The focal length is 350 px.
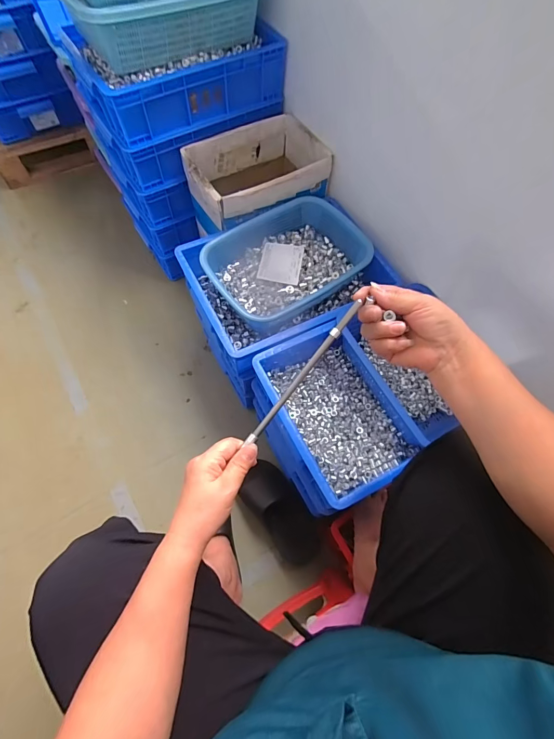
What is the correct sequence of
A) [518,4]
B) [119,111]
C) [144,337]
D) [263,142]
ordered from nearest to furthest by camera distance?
1. [518,4]
2. [119,111]
3. [263,142]
4. [144,337]

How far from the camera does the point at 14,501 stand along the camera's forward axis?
2.626ft

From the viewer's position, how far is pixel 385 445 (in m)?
0.654

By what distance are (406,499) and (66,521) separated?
0.756 m

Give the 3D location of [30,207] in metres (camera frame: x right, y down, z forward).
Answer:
(-0.865, -0.569, 1.224)

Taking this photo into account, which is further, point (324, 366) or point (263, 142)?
point (263, 142)

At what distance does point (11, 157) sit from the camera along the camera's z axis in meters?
1.182

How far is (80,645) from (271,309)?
58.7cm

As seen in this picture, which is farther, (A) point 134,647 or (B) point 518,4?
(B) point 518,4

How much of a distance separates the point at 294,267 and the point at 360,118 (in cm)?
32.9

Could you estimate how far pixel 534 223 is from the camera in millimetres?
549

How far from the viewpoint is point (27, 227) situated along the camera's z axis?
1188mm

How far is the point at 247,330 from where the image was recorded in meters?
0.757

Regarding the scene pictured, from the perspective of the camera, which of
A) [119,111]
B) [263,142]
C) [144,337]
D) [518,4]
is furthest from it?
[144,337]

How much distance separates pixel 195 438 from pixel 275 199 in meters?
0.607

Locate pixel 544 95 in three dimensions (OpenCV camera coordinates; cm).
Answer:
(37.2, -38.0, 48.4)

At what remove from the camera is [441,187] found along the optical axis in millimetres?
661

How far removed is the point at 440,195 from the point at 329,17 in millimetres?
407

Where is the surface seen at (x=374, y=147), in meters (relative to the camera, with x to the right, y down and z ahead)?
(0.205, -0.465, 0.730)

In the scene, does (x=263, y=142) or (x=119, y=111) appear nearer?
(x=119, y=111)

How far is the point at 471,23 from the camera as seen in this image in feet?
1.708

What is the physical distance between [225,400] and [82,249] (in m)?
0.761

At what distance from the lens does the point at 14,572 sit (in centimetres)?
72.7
